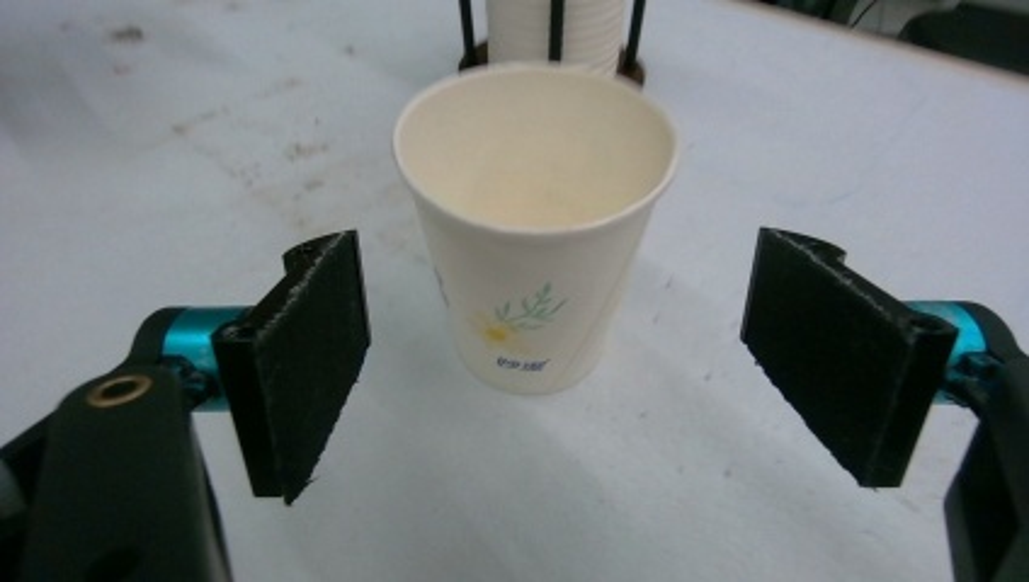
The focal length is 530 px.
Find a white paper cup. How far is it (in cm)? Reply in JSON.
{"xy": [535, 144], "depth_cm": 15.7}
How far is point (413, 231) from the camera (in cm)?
22.3
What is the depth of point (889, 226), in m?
0.226
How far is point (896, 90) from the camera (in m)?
0.307
